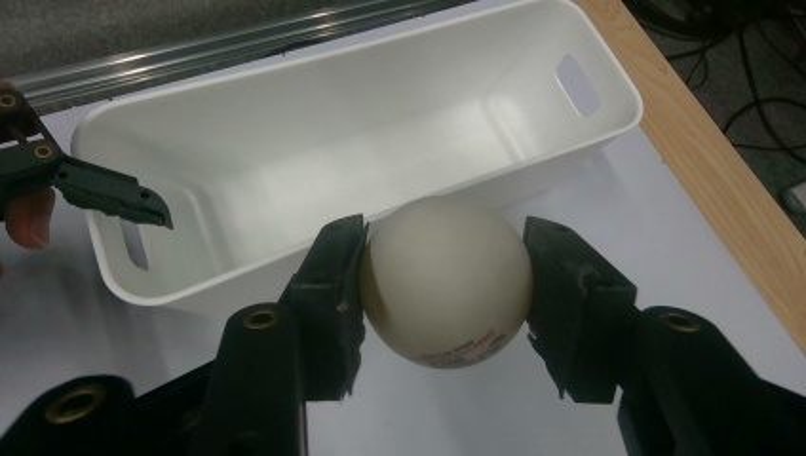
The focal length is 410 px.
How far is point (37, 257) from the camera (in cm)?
25.1
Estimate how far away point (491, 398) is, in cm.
25.8
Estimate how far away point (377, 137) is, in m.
0.30
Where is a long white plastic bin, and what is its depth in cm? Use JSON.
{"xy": [466, 107], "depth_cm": 32.1}
